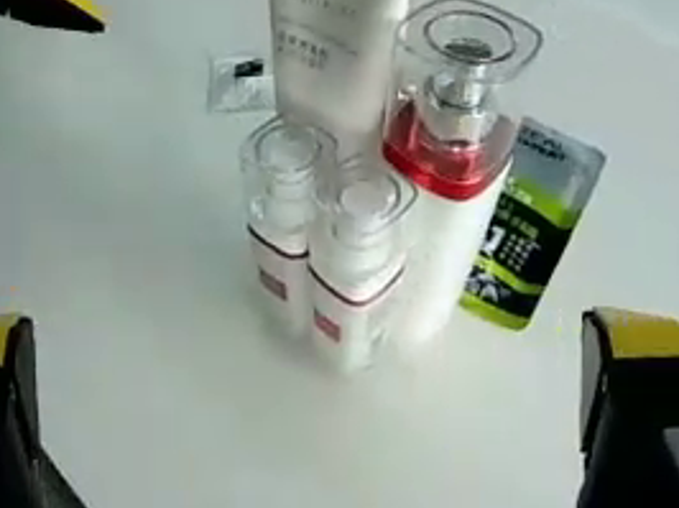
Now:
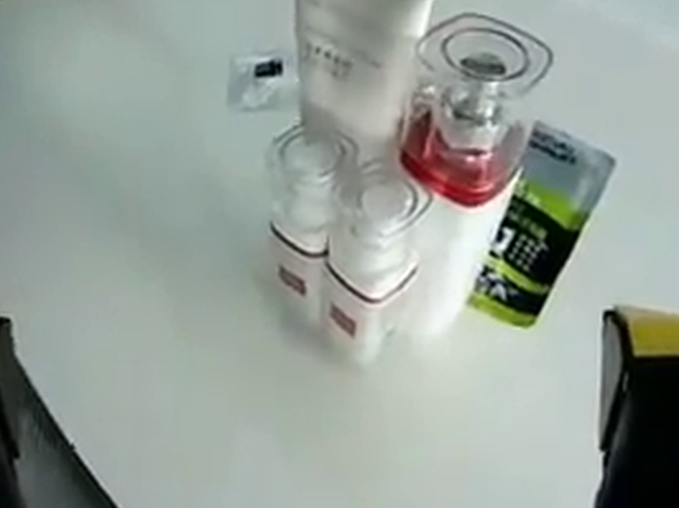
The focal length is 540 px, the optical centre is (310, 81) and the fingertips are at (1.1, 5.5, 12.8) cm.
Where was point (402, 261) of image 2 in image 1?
[386, 261]
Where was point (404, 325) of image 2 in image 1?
[391, 330]
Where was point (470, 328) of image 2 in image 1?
[461, 331]
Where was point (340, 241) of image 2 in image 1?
[321, 241]
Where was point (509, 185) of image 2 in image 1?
[498, 178]
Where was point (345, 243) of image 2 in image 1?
[327, 243]
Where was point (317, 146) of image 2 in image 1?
[294, 142]
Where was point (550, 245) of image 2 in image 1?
[542, 244]
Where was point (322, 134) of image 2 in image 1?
[299, 128]
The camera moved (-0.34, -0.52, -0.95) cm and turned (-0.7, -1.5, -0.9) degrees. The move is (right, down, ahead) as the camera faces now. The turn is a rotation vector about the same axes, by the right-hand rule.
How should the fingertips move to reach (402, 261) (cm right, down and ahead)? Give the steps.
In image 1: (386, 261)
Lens distortion: small
Corrected for the turn = (386, 261) rotated by (0.7, 1.5, 0.9) degrees = (397, 256)
Disparity in x = 397 - 402 = -5 px, too small to triangulate
Depth by eye ≈ 17.7 cm
Right of the camera ≈ 3.2 cm
Down from the camera ≈ 6.2 cm
From the fingertips = (right, down, depth) - fingertips = (3.2, 6.2, 17.7) - (1.1, 5.5, 12.8) = (2.1, 0.7, 4.9) cm
Is that point where the fingertips would close? no
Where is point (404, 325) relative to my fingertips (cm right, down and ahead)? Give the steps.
In image 1: (391, 330)
Lens distortion: too large to triangulate
Depth by eye ≈ 22.9 cm
Right of the camera ≈ 4.4 cm
Down from the camera ≈ 11.3 cm
From the fingertips = (right, down, depth) - fingertips = (4.4, 11.3, 22.9) - (1.1, 5.5, 12.8) = (3.3, 5.8, 10.1) cm
Is that point where the fingertips would close? no
